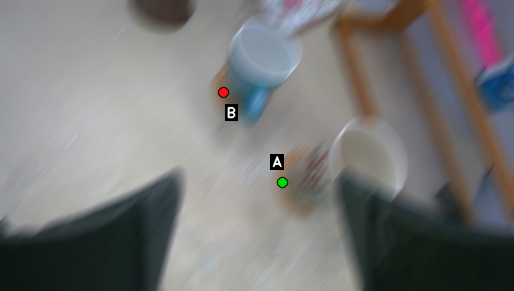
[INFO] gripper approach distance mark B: 23.1 centimetres
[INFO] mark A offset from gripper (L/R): Right by 3.2 centimetres
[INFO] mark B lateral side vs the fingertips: Left
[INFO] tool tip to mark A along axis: 12.5 centimetres
